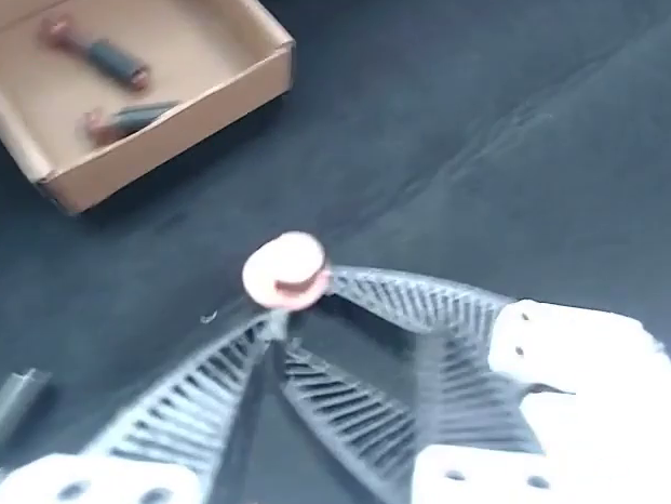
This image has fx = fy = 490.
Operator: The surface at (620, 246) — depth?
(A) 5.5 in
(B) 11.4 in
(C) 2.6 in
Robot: (B) 11.4 in
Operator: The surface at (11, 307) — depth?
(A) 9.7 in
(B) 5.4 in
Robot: (A) 9.7 in
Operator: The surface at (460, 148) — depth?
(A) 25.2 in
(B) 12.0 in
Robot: (B) 12.0 in
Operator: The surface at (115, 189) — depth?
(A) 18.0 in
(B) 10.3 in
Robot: (B) 10.3 in
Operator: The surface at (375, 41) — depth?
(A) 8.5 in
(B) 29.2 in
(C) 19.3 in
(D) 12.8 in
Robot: (D) 12.8 in
